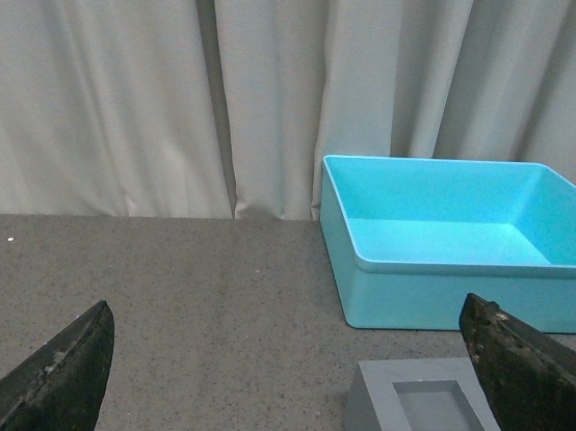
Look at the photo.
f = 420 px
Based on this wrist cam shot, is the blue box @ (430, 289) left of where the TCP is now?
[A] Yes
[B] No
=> B
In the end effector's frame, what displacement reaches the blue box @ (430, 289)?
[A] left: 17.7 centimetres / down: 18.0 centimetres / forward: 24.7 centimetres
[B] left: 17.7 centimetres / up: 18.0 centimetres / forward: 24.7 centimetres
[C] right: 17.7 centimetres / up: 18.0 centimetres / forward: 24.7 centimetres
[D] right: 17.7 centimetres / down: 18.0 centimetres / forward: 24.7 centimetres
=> D
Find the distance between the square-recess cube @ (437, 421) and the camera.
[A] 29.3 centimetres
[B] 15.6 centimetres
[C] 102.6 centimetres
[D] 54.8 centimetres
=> A
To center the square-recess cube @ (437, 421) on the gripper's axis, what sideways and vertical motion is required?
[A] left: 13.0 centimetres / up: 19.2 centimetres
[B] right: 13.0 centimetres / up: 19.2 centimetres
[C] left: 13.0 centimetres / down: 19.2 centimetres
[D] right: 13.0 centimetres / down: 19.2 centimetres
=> D
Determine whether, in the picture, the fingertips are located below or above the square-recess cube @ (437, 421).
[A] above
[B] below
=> A
